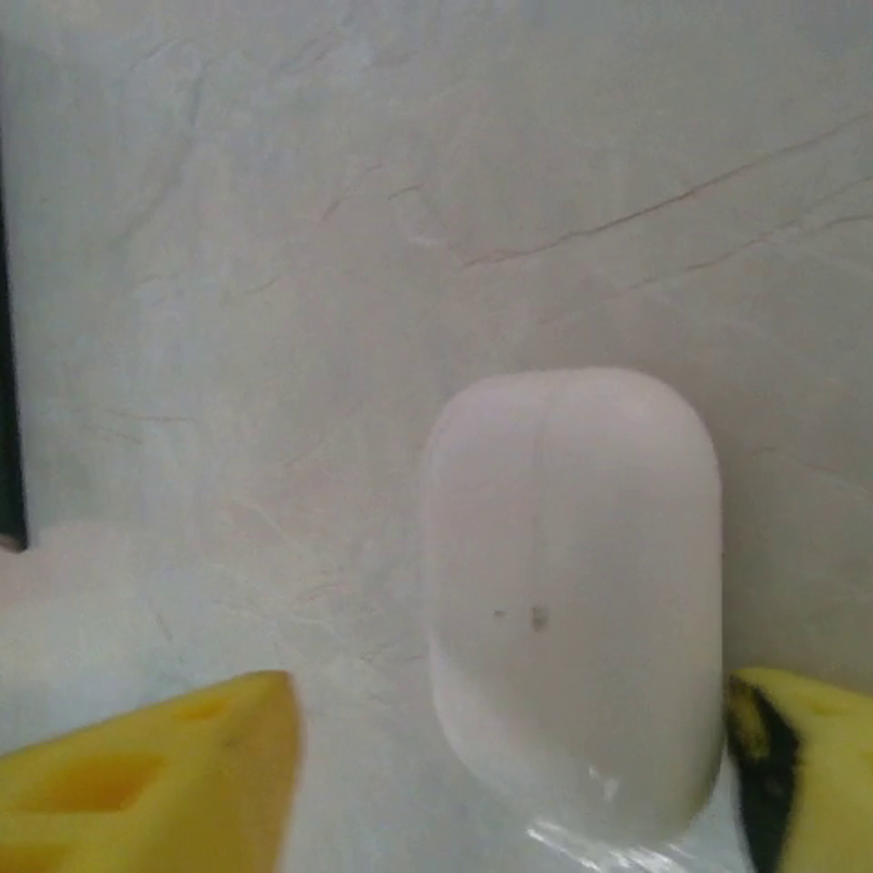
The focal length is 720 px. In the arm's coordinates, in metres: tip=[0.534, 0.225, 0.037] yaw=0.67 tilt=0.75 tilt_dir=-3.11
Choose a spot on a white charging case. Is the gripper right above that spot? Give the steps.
White charging case: pixel (573, 601)
Where the gripper would land: (514, 707)
Offset right in the picture ≈ 0.008 m
Offset up in the picture ≈ 0.015 m
Picture right, in the arm's axes = (cos(yaw), sin(yaw)) = (cos(0.67), sin(0.67)) = (0.784, 0.621)
Picture up, in the arm's axes = (-sin(yaw), cos(yaw)) = (-0.621, 0.784)
Move = offset right × picture right + offset up × picture up = 0.008 × (0.784, 0.621) + 0.015 × (-0.621, 0.784) = (-0.003, 0.017) m
New position = tip + move = (0.534, 0.225) + (-0.003, 0.017) = (0.531, 0.242) m
Length of the move = √((-0.003)² + 0.017²) = 0.017 m
Lined up (within 0.02 m)? 0.017 < 0.02, so yes
